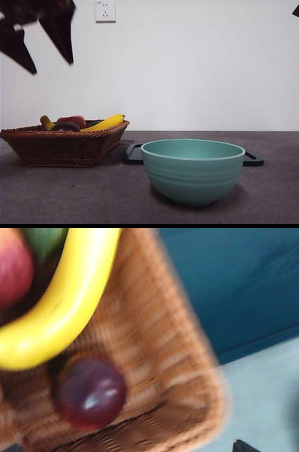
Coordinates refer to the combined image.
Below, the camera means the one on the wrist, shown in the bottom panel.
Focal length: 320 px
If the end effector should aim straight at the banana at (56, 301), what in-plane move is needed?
left 5.9 centimeters; up 3.4 centimeters
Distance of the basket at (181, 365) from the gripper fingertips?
15.8 centimeters
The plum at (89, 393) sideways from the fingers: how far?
left 2.9 centimeters
